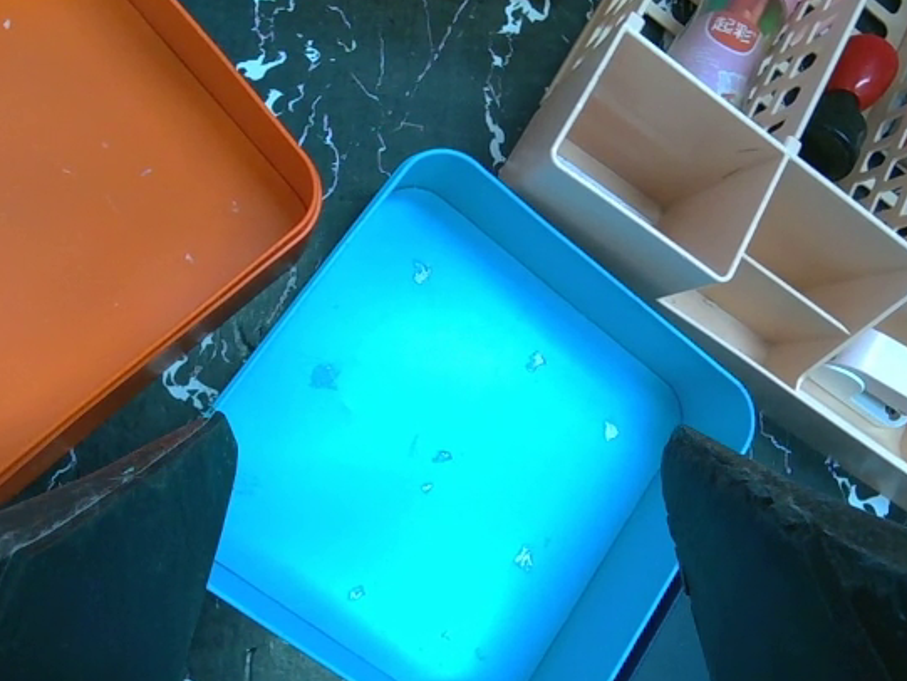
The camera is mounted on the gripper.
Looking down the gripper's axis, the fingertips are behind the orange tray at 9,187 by 0.148 metres.
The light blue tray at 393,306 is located 0.179 metres from the end effector's fingertips.
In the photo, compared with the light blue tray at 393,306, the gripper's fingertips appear lower.
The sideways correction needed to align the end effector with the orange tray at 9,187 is 0.173 metres left.
